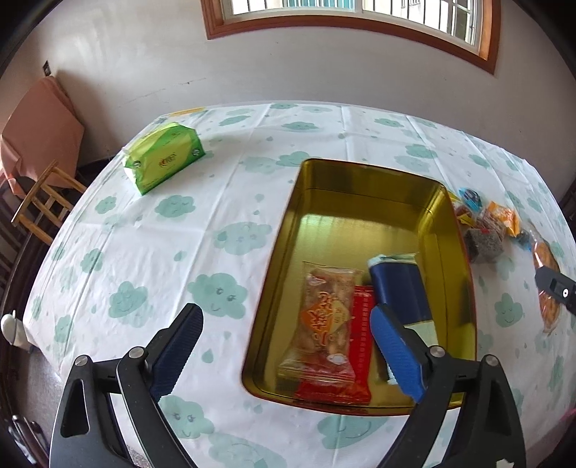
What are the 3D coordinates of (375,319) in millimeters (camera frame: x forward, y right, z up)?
(104, 46, -39)

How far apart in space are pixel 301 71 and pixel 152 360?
3.989 ft

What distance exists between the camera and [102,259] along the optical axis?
0.240 metres

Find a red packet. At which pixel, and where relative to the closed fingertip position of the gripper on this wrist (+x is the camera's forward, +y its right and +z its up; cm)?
[362, 346], offset (2.4, 6.0, -4.5)

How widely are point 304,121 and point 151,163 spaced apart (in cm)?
29.8

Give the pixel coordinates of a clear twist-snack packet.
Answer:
[324,317]

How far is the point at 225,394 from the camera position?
0.499 feet

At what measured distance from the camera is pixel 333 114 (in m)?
0.414

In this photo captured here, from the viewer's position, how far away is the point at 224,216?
0.262 meters

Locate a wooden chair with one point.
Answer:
(40,202)

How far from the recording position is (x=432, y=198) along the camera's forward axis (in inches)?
8.89

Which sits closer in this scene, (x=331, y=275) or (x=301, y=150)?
(x=331, y=275)

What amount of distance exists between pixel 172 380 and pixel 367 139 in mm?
417

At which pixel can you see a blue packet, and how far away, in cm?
(400,288), 17.0 cm

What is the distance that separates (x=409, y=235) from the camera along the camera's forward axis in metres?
0.230

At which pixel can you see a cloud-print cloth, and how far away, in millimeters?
(144, 252), 241 millimeters

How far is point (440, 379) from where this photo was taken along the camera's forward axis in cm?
5.0

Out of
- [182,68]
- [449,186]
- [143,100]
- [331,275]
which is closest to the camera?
[331,275]

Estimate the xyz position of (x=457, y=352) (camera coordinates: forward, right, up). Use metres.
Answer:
(0.131, 0.146, -0.092)

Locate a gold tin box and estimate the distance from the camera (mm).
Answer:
[364,187], 250 mm

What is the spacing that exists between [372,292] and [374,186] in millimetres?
132

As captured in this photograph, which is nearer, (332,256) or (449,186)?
(332,256)

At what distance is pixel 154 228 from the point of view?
26.2cm
